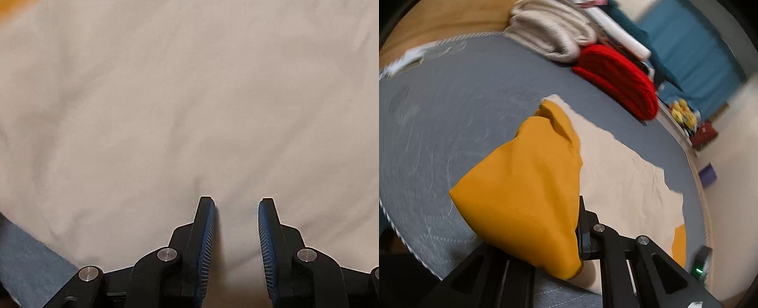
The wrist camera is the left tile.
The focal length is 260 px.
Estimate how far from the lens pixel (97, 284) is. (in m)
0.077

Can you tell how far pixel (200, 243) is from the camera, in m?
0.099

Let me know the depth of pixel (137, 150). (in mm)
178

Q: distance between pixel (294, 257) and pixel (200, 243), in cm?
3.7

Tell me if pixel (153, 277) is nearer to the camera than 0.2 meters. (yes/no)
yes

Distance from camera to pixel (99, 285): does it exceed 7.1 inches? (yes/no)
no

